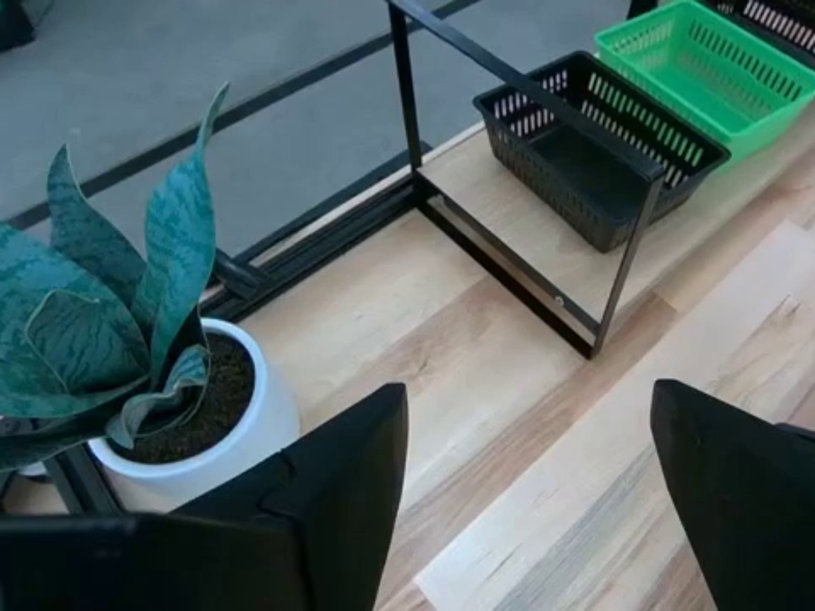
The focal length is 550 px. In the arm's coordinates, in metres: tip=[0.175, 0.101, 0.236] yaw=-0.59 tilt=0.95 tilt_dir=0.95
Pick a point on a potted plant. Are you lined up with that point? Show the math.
Potted plant: pixel (75, 345)
Spot straight below the gripper: (481, 589)
Gap right in the image ≈ -0.167 m
Gap up in the image ≈ 0.065 m
Image right, in the arm's axes = (cos(yaw), sin(yaw)) = (cos(-0.59), sin(-0.59)) = (0.831, -0.556)
Image up, in the arm's axes = (-sin(yaw), cos(yaw)) = (0.556, 0.831)
Move = gap right × image right + gap up × image up = -0.167 × (0.831, -0.556) + 0.065 × (0.556, 0.831) = (-0.103, 0.147) m
Goal = tip + move = (0.175, 0.101) + (-0.103, 0.147) = (0.072, 0.248) m
Length of the move = √((-0.103)² + 0.147²) = 0.179 m
Lined up (within 0.02 m)? 0.179 ≥ 0.02, so no
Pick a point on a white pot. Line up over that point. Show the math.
White pot: pixel (177, 481)
Spot straight below the gripper: (481, 589)
Gap right in the image ≈ -0.163 m
Gap up in the image ≈ 0.042 m
Image right, in the arm's axes = (cos(yaw), sin(yaw)) = (cos(-0.59), sin(-0.59)) = (0.831, -0.556)
Image up, in the arm's axes = (-sin(yaw), cos(yaw)) = (0.556, 0.831)
Move = gap right × image right + gap up × image up = -0.163 × (0.831, -0.556) + 0.042 × (0.556, 0.831) = (-0.112, 0.126) m
Goal = tip + move = (0.175, 0.101) + (-0.112, 0.126) = (0.063, 0.227) m
Length of the move = √((-0.112)² + 0.126²) = 0.169 m
Already lined up (within 0.02 m)? 0.169 ≥ 0.02, so no
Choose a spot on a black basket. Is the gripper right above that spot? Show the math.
Black basket: pixel (596, 194)
Spot straight below the gripper: (481, 589)
Gap right in the image ≈ 0.075 m
Gap up in the image ≈ 0.230 m
Image right, in the arm's axes = (cos(yaw), sin(yaw)) = (cos(-0.59), sin(-0.59)) = (0.831, -0.556)
Image up, in the arm's axes = (-sin(yaw), cos(yaw)) = (0.556, 0.831)
Move = gap right × image right + gap up × image up = 0.075 × (0.831, -0.556) + 0.230 × (0.556, 0.831) = (0.190, 0.149) m
Goal = tip + move = (0.175, 0.101) + (0.190, 0.149) = (0.365, 0.250) m
Length of the move = √(0.190² + 0.149²) = 0.241 m
Lined up (within 0.02 m)? 0.241 ≥ 0.02, so no
